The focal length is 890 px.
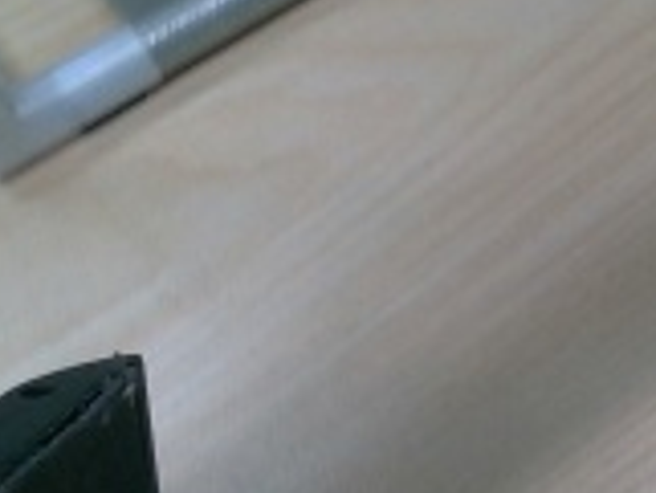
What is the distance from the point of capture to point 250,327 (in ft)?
0.511

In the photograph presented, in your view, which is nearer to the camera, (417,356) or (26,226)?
(417,356)

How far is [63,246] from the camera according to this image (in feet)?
0.562

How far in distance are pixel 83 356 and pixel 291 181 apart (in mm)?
47

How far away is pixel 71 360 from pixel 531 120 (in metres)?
0.092

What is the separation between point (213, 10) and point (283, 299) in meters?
0.059

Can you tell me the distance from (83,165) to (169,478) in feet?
0.210

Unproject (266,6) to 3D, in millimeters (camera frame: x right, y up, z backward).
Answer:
(-11, 46, -182)

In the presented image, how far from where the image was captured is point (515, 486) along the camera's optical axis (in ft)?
0.437

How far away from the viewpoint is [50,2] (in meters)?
0.197

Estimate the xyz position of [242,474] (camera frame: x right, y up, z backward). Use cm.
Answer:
(-1.3, -3.7, -14.4)

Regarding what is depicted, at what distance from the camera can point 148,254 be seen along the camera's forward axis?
16.7cm

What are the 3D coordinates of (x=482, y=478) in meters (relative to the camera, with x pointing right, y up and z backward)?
(0.024, -0.037, -0.135)

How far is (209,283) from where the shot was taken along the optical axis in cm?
16.2

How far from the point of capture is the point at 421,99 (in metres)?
0.170

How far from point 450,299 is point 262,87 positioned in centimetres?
5.8

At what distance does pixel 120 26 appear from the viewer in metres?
0.178

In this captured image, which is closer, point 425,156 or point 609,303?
point 609,303

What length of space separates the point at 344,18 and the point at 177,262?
0.193 ft

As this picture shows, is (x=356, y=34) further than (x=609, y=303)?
Yes

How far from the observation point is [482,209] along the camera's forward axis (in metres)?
0.156
